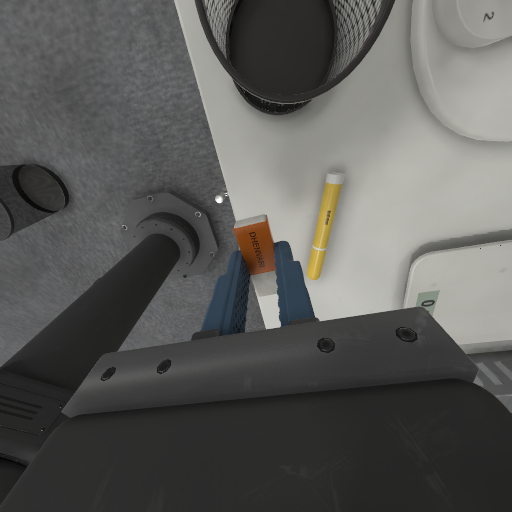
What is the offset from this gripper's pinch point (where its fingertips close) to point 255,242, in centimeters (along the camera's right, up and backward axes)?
(-0.5, 1.0, 1.7)

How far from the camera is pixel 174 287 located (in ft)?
4.076

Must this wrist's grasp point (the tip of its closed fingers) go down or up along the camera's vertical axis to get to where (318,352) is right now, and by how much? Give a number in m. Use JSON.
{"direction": "down", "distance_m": 0.026}

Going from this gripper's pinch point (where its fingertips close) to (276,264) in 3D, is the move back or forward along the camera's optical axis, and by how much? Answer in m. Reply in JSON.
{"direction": "back", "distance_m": 0.032}

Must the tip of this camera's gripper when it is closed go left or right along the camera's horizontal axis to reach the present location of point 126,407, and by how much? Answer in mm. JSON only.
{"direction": "left", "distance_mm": 41}

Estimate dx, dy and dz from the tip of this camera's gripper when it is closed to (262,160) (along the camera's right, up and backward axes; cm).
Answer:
(0.2, 9.4, -4.9)

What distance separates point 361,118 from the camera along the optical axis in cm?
18.3

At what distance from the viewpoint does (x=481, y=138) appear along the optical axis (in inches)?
7.00

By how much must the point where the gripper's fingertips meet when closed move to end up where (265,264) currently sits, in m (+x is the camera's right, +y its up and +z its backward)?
(0.002, -0.005, 0.008)

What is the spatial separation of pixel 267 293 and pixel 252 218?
60mm

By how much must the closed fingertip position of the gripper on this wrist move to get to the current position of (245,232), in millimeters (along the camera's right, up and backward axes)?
(-11, 16, 20)

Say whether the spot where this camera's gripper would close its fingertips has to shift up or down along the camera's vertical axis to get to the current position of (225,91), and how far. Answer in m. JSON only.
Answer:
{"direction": "up", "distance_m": 0.140}

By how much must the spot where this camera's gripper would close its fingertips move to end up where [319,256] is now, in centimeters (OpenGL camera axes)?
(6.8, 0.0, -8.2)

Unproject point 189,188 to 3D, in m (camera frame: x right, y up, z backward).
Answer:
(-0.300, 0.305, -0.940)

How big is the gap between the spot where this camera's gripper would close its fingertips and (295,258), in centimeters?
11.4

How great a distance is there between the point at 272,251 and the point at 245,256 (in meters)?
0.019

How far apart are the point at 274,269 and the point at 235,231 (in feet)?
0.129

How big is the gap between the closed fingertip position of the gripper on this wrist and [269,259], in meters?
0.012

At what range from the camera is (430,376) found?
46mm

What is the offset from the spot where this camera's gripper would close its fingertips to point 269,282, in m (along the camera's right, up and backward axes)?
(0.006, -0.019, 0.000)
